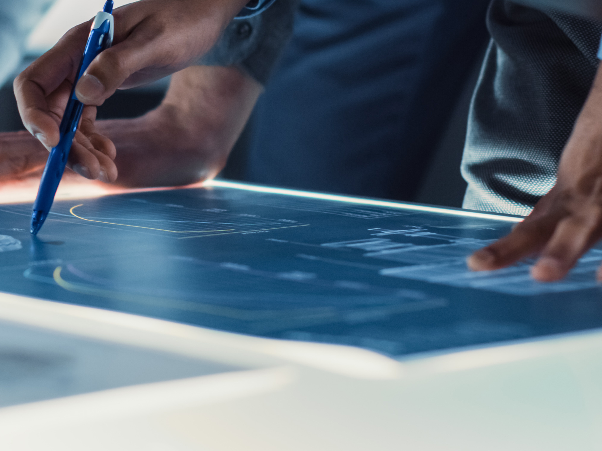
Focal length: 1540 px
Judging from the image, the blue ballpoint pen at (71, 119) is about 5.9 in long.
